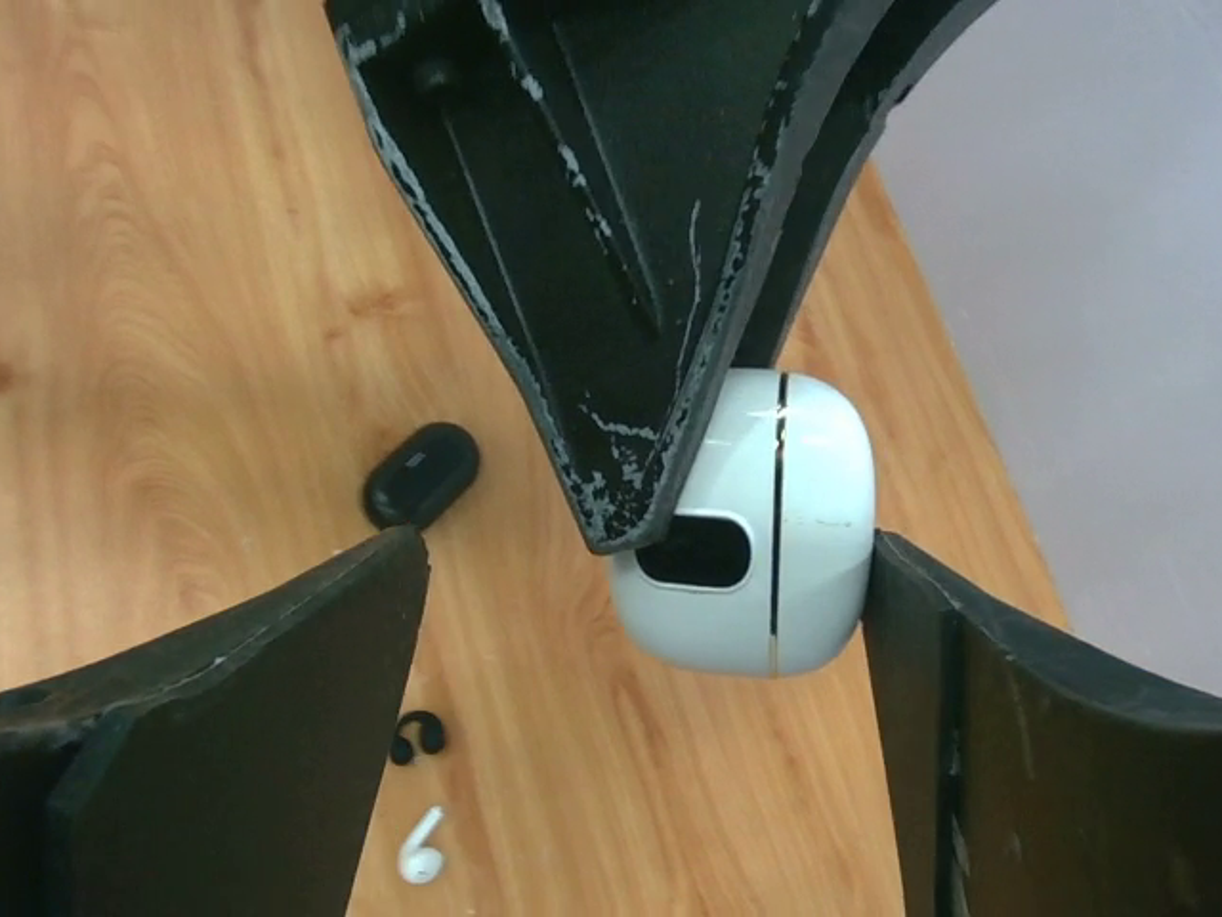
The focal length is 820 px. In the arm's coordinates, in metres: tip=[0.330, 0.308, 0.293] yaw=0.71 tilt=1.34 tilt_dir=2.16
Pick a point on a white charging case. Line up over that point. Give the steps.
White charging case: at (739, 593)
Spot straight below the gripper: (629, 552)
Offset right in the image ~ 0.009 m
Offset up in the image ~ -0.012 m
Image right, in the arm's axes = (cos(yaw), sin(yaw)) = (cos(0.71), sin(0.71)) = (0.758, 0.652)
Image up, in the arm's axes = (-sin(yaw), cos(yaw)) = (-0.652, 0.758)
Move = offset right * image right + offset up * image up = 0.009 * (0.758, 0.652) + (-0.012) * (-0.652, 0.758) = (0.015, -0.003) m
Target = tip + move = (0.330, 0.308) + (0.015, -0.003) = (0.345, 0.305) m
Distance to move = sqrt(0.015**2 + (-0.003)**2) = 0.015 m
Lined up before the move (within 0.02 m)? 0.015 < 0.02, so yes
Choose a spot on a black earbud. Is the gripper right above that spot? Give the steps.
Black earbud: at (430, 736)
Spot straight below the gripper: (629, 552)
Offset right in the image ~ 0.018 m (measured parallel to the ground, though from here the point appears left of the landing spot)
Offset up in the image ~ -0.006 m
Image right, in the arm's axes = (cos(yaw), sin(yaw)) = (cos(0.71), sin(0.71)) = (0.758, 0.652)
Image up, in the arm's axes = (-sin(yaw), cos(yaw)) = (-0.652, 0.758)
Move = offset right * image right + offset up * image up = 0.018 * (0.758, 0.652) + (-0.006) * (-0.652, 0.758) = (0.018, 0.007) m
Target = tip + move = (0.330, 0.308) + (0.018, 0.007) = (0.348, 0.315) m
Distance to move = sqrt(0.018**2 + 0.007**2) = 0.019 m
Lined up (within 0.02 m)? 0.019 < 0.02, so yes
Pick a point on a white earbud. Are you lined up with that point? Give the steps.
White earbud: at (419, 860)
Spot straight below the gripper: (629, 552)
Offset right in the image ~ 0.019 m (measured parallel to the ground, though from here the point appears left of the landing spot)
Offset up in the image ~ -0.057 m
Image right, in the arm's axes = (cos(yaw), sin(yaw)) = (cos(0.71), sin(0.71)) = (0.758, 0.652)
Image up, in the arm's axes = (-sin(yaw), cos(yaw)) = (-0.652, 0.758)
Move = offset right * image right + offset up * image up = 0.019 * (0.758, 0.652) + (-0.057) * (-0.652, 0.758) = (0.052, -0.031) m
Target = tip + move = (0.330, 0.308) + (0.052, -0.031) = (0.382, 0.277) m
Distance to move = sqrt(0.052**2 + (-0.031)**2) = 0.061 m
Lined up (within 0.02 m)? 0.061 >= 0.02, so no
